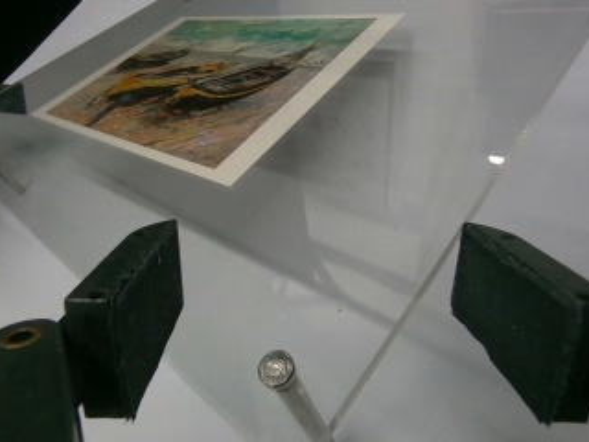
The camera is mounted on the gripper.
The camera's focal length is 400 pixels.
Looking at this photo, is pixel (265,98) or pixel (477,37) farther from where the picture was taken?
Pixel (477,37)
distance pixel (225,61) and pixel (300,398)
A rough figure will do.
175 millimetres
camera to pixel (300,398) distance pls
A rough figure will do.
86 millimetres
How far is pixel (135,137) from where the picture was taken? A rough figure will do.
176 millimetres
